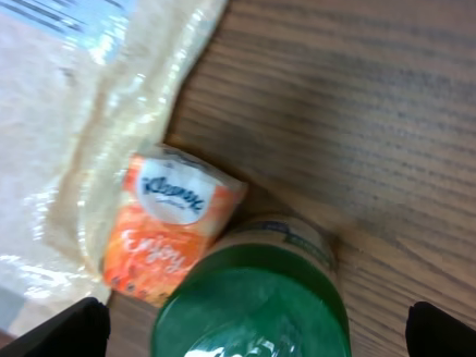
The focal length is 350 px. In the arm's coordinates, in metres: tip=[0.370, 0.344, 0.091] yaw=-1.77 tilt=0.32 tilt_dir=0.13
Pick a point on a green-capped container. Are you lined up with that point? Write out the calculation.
Green-capped container: pixel (252, 324)
Where the gripper would land: (268, 299)
Gap right in the picture ≈ -0.005 m
Gap up in the picture ≈ -0.008 m
Picture right, in the arm's axes = (cos(yaw), sin(yaw)) = (cos(-1.77), sin(-1.77)) = (-0.198, -0.980)
Picture up, in the arm's axes = (-sin(yaw), cos(yaw)) = (0.980, -0.198)
Move = gap right × picture right + gap up × picture up = -0.005 × (-0.198, -0.980) + (-0.008) × (0.980, -0.198) = (-0.007, 0.006) m
Goal = tip + move = (0.370, 0.344) + (-0.007, 0.006) = (0.363, 0.350) m
Length of the move = √((-0.007)² + 0.006²) = 0.009 m
Lined up (within 0.02 m)? 0.009 < 0.02, so yes
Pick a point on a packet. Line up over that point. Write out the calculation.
Packet: pixel (182, 196)
Where the gripper would land: (268, 299)
Gap right in the picture ≈ -0.046 m
Gap up in the picture ≈ 0.022 m
Picture right, in the arm's axes = (cos(yaw), sin(yaw)) = (cos(-1.77), sin(-1.77)) = (-0.198, -0.980)
Picture up, in the arm's axes = (-sin(yaw), cos(yaw)) = (0.980, -0.198)
Move = gap right × picture right + gap up × picture up = -0.046 × (-0.198, -0.980) + 0.022 × (0.980, -0.198) = (0.031, 0.041) m
Goal = tip + move = (0.370, 0.344) + (0.031, 0.041) = (0.401, 0.385) m
Length of the move = √(0.031² + 0.041²) = 0.051 m
Already lined up (within 0.02 m)? 0.051 ≥ 0.02, so no
